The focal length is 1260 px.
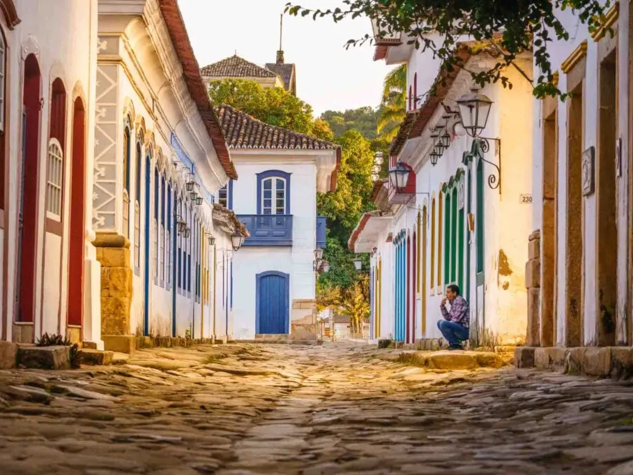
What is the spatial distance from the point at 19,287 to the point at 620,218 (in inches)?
224

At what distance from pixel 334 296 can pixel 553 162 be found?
166 ft

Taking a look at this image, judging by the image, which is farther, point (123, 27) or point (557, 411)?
point (123, 27)

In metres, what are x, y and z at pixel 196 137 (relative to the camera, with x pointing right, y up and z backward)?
(-2.59, 2.16, -27.17)

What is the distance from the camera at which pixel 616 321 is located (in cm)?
1047

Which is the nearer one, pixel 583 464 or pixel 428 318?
pixel 583 464

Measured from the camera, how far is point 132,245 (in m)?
18.8

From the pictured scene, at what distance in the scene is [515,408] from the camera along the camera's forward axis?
328 inches

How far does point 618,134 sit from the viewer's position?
33.5 ft

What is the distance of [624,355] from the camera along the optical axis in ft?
29.8

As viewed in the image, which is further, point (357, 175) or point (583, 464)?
point (357, 175)

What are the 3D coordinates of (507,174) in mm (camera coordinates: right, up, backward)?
(2574, 844, -16924)

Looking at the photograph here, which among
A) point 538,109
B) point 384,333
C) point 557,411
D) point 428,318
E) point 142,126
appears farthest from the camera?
point 384,333

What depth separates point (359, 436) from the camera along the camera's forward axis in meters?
6.85

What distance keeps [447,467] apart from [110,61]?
1242 centimetres

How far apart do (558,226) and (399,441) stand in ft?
23.2

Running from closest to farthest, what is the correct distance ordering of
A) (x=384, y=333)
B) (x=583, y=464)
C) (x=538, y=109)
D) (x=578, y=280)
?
(x=583, y=464)
(x=578, y=280)
(x=538, y=109)
(x=384, y=333)

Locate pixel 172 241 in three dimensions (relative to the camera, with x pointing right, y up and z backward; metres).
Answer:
(-2.83, -0.08, -24.72)

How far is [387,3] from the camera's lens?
30.5 ft

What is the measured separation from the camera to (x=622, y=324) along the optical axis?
32.9 ft

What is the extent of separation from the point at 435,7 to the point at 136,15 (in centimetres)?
868

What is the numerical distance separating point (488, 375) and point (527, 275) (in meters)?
2.64

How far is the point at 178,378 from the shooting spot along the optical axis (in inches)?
499
